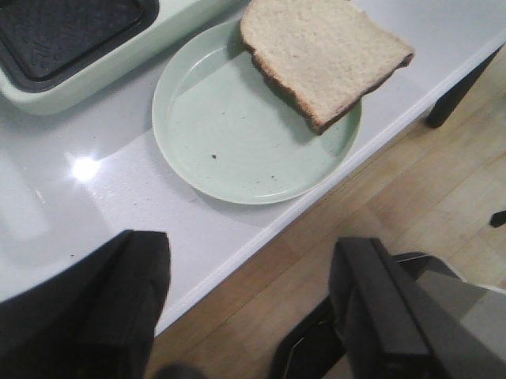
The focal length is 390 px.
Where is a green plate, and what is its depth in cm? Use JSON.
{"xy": [232, 136], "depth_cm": 35.0}
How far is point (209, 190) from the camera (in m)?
0.319
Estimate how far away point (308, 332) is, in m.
0.962
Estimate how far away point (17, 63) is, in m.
0.321
